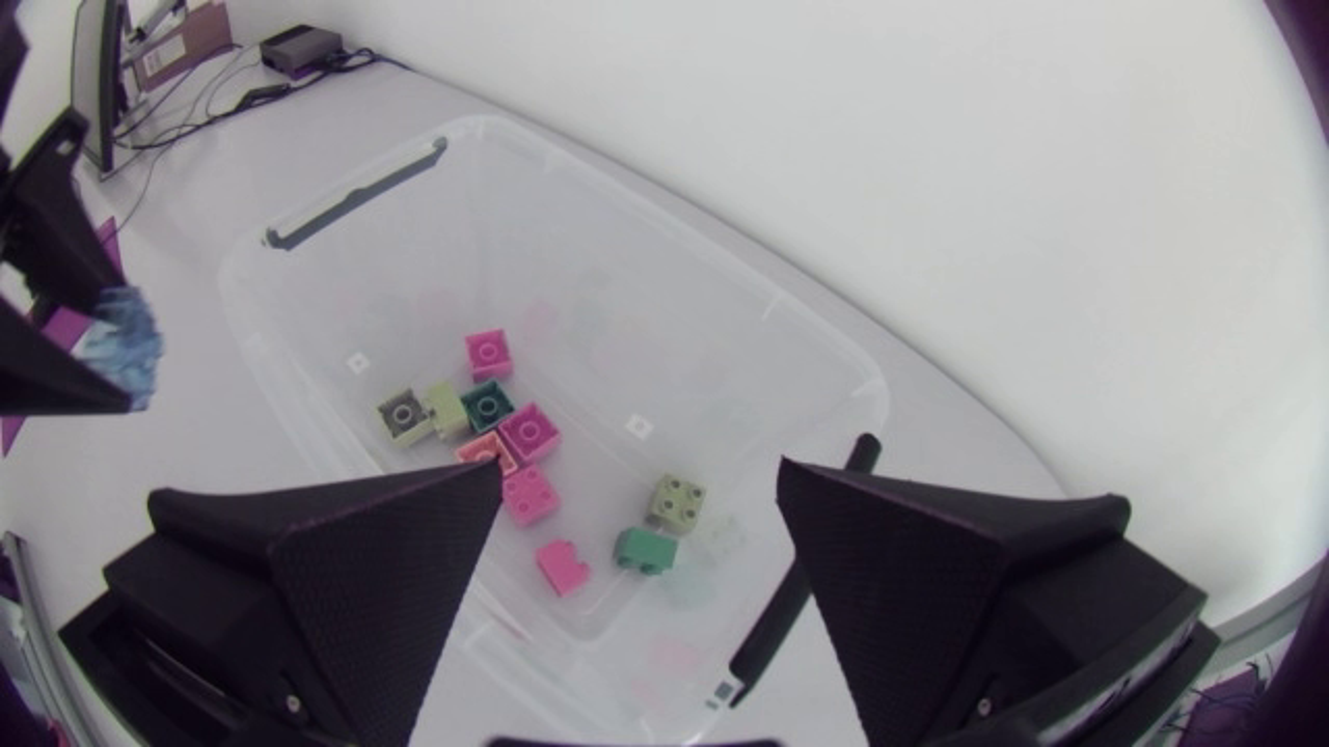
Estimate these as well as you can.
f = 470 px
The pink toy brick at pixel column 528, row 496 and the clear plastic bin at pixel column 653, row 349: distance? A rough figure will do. Approximately 125 mm.
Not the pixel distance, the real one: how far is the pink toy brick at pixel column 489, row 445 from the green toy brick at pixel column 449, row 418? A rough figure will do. Approximately 32 mm.
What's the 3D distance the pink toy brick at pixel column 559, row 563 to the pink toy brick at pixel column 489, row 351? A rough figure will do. Approximately 164 mm.
